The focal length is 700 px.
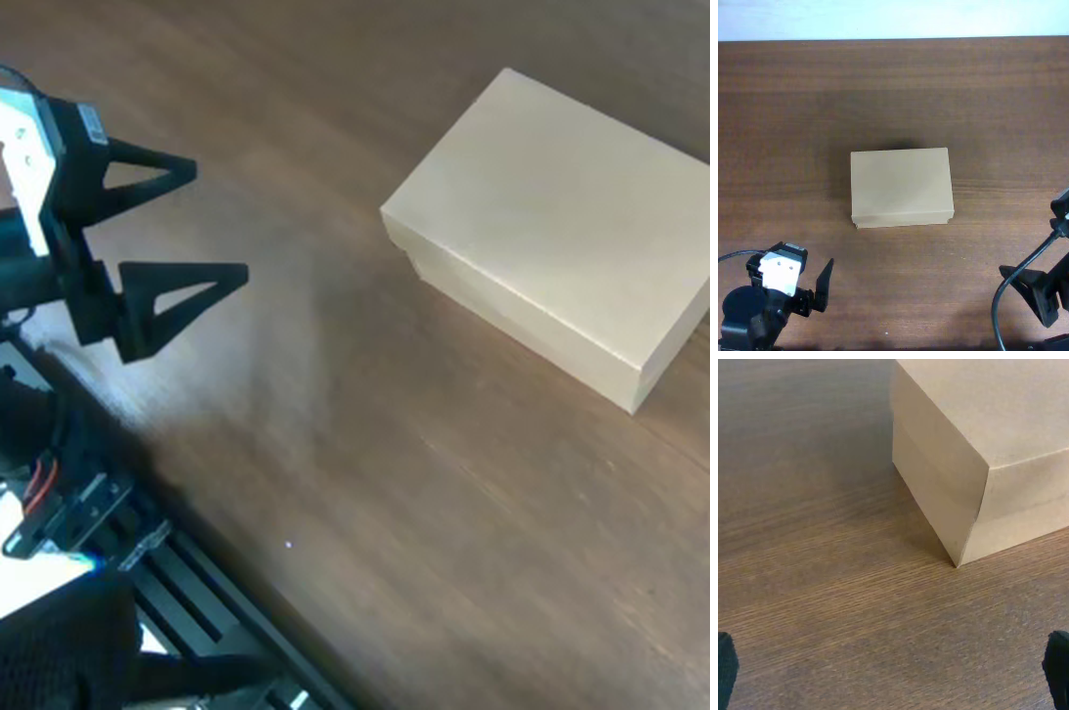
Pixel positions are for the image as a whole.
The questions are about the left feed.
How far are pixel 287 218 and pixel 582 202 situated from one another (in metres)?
0.28

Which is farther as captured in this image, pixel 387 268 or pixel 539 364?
pixel 387 268

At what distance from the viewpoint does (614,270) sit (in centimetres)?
38.5

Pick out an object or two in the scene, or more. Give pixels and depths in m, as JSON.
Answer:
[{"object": "black frame rail", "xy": [199, 606], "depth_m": 0.484}, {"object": "box", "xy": [580, 223], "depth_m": 0.403}]

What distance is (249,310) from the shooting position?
1.902 ft

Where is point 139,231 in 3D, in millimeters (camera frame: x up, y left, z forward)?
(108, 184, 647)

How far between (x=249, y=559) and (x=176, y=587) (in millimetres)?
51

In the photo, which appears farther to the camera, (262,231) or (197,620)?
(262,231)

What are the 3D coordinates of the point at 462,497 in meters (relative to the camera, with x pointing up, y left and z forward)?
(-0.097, -0.075, 0.470)

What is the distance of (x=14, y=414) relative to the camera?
0.49 meters

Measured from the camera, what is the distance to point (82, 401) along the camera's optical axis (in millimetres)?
598

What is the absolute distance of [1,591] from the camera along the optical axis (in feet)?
1.83

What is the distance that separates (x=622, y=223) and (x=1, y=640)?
38.8 cm

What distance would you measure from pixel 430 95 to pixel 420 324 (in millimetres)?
222

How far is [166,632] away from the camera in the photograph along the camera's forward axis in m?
0.49

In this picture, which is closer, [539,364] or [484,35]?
[539,364]

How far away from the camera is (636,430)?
0.45 m

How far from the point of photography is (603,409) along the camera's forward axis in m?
0.46
